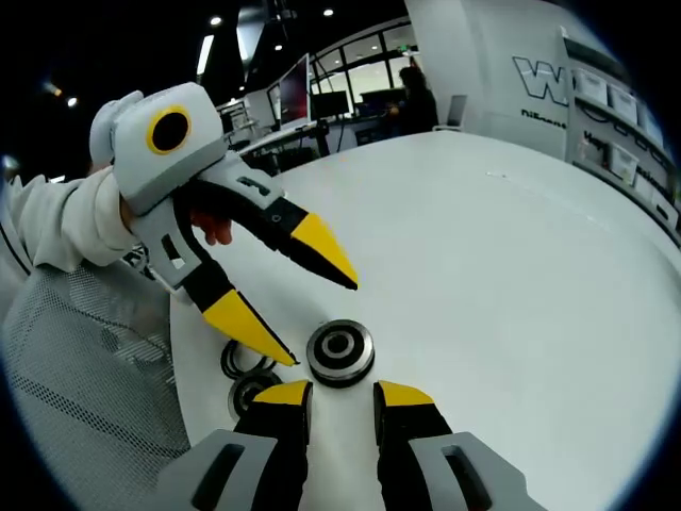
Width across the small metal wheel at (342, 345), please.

4.2 centimeters

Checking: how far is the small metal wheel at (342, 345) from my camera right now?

13.4 centimeters

